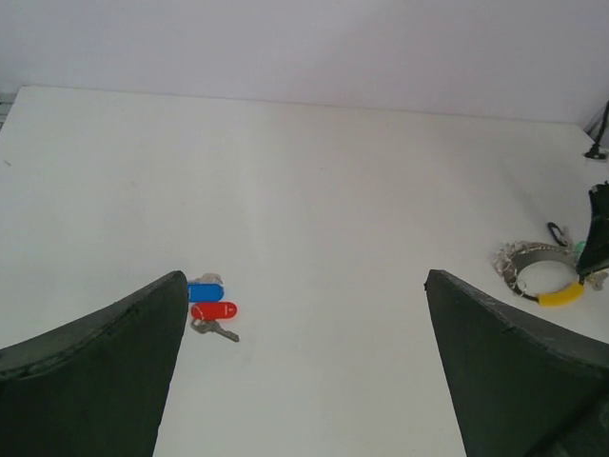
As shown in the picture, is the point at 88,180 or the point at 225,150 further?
the point at 225,150

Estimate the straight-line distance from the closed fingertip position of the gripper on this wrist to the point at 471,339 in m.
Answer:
0.06

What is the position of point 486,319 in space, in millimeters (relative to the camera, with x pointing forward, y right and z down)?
(98, 44, 22)

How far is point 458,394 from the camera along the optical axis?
0.388 ft

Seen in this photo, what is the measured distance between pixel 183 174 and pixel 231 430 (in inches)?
13.44

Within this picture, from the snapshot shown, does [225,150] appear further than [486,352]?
Yes

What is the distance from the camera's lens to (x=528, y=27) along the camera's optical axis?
2.307ft

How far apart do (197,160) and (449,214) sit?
38.3cm

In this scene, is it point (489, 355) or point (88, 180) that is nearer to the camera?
point (489, 355)

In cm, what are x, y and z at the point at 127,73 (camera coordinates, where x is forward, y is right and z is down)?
(64.3, -27.5, -24.1)

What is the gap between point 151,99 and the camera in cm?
66.4

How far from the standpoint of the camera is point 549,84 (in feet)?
2.65

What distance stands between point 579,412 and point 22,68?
2.490 feet

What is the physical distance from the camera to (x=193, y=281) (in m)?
0.46

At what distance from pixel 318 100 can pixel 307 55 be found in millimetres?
88

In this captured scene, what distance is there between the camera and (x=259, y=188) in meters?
0.58

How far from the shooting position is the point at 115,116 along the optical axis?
2.040 ft

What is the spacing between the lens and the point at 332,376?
0.42 m

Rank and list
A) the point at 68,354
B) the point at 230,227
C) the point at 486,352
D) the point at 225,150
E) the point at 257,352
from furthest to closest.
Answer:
the point at 225,150 > the point at 230,227 > the point at 257,352 > the point at 486,352 > the point at 68,354

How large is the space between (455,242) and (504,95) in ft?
1.34

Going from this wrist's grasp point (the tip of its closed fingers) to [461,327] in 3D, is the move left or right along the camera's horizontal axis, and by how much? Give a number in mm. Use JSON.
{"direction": "right", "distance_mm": 44}

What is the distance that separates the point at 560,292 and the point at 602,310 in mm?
71

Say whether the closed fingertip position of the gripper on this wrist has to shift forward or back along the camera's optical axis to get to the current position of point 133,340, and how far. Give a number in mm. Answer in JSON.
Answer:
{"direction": "back", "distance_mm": 45}

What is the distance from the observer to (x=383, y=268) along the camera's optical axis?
525 mm

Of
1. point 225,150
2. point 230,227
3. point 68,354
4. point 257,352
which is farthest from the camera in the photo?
point 225,150

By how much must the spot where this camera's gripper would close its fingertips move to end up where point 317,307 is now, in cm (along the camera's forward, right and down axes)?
(32.1, 1.4, 7.3)

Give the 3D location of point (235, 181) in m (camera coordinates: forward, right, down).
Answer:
(0.580, -0.097, -0.066)
